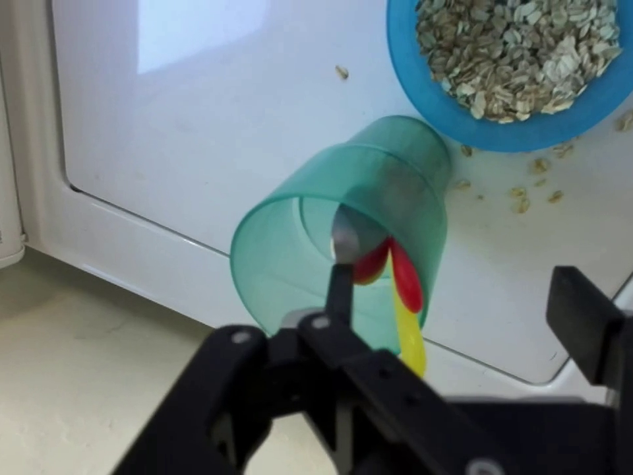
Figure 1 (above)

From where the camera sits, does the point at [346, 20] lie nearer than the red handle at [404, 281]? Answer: Nope
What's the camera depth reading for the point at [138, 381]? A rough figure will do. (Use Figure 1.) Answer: 0.47 meters
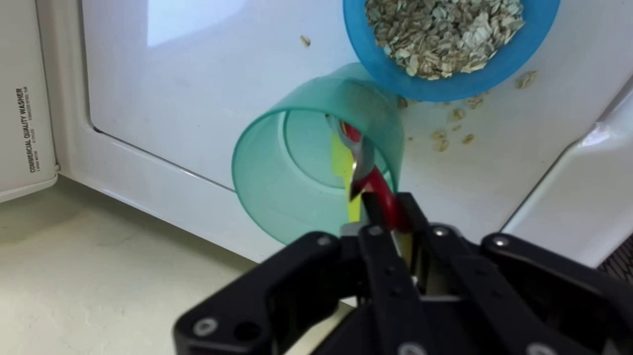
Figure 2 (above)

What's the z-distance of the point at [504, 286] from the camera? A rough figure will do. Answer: 0.09 meters
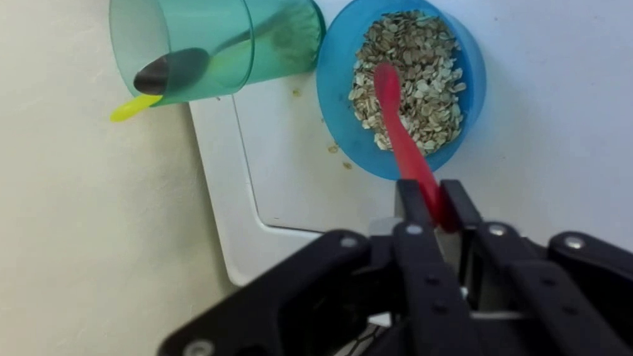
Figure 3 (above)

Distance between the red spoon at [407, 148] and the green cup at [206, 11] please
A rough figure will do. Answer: 0.17 meters
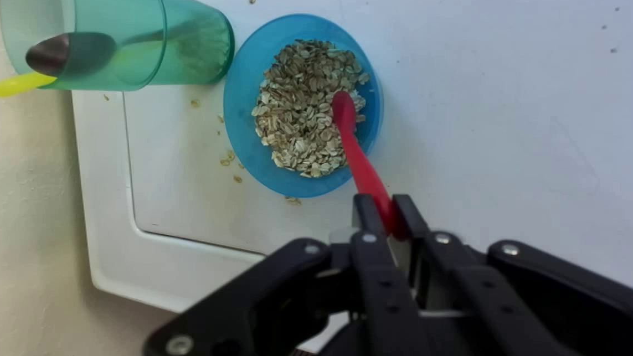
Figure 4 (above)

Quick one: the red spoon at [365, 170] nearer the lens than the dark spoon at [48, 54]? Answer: Yep
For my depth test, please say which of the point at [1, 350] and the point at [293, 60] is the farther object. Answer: The point at [1, 350]
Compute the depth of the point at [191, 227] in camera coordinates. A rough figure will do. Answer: 0.40 meters
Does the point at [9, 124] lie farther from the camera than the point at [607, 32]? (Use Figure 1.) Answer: Yep
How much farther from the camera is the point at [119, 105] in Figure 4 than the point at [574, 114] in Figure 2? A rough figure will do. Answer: 0.16 meters
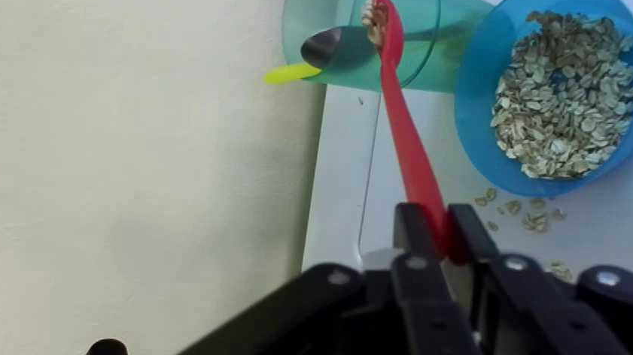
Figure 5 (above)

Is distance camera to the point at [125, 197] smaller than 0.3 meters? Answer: Nope
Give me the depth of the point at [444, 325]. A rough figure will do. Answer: 0.10 meters
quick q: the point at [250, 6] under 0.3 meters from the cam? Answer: Nope
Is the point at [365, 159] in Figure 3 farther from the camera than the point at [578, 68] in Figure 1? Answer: Yep
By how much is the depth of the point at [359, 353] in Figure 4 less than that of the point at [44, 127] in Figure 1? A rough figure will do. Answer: 0.33 meters
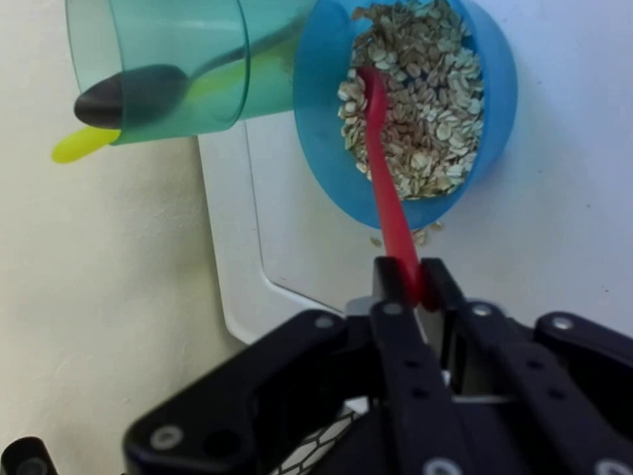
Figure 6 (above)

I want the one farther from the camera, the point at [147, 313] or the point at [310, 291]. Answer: The point at [147, 313]
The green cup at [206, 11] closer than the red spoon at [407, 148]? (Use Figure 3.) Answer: Nope
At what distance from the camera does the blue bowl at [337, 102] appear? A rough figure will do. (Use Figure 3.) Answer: 0.33 meters
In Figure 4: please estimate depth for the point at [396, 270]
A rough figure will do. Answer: 0.10 meters
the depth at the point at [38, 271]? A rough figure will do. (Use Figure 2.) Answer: 0.41 meters
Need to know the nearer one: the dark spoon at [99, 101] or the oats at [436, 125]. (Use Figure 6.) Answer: The dark spoon
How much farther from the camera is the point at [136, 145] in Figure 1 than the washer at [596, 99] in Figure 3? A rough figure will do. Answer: 0.14 meters
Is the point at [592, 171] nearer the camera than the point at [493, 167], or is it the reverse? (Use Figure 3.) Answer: The point at [592, 171]
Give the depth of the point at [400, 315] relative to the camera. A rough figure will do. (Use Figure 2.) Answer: 0.08 meters
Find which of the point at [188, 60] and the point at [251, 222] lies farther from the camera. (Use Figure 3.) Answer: The point at [251, 222]
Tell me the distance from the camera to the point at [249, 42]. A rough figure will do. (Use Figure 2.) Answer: 0.30 meters
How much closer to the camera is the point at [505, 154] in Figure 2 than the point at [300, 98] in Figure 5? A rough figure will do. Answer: 0.34 meters
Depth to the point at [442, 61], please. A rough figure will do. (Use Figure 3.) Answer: 0.29 meters
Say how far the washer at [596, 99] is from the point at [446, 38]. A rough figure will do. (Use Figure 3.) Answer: 0.10 meters
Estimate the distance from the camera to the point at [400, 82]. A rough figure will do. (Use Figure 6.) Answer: 0.25 meters
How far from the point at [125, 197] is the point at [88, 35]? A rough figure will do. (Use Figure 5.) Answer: 0.15 meters
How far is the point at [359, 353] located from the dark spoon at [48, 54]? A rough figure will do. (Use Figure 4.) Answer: 0.23 meters
